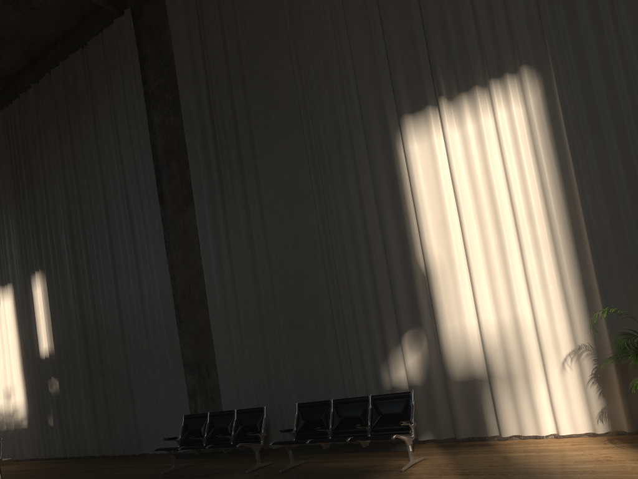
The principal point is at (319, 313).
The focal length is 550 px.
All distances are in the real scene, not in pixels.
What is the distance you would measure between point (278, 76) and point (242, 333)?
13.7 ft

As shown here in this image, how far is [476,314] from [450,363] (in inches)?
28.7

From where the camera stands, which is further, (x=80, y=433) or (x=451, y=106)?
(x=80, y=433)

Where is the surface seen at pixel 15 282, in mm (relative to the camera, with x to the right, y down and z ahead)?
(-7441, -755, 13442)

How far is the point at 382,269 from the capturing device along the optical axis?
7735mm

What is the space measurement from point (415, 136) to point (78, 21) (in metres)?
8.81

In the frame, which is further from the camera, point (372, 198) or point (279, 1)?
point (279, 1)

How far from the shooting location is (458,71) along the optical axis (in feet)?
22.9

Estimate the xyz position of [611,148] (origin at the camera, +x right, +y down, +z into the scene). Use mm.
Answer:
(3216, -1811, 6021)

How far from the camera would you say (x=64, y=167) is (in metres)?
12.1

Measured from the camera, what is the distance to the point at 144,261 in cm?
1062

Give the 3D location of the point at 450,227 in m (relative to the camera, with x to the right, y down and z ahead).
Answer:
(1.70, -1.11, 7.10)

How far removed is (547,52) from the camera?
251 inches

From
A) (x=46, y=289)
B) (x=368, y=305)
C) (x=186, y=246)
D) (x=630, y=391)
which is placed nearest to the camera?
(x=630, y=391)

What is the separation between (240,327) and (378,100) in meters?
4.17

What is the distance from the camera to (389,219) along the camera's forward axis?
24.9 feet

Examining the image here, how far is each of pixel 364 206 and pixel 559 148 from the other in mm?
2599

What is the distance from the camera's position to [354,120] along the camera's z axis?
7.88 metres

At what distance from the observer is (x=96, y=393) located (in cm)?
1162

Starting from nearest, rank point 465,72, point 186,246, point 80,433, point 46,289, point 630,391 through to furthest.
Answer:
point 630,391 → point 465,72 → point 186,246 → point 80,433 → point 46,289

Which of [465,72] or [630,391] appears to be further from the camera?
[465,72]

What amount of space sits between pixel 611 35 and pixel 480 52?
1481 millimetres

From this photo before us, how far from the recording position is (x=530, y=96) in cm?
647
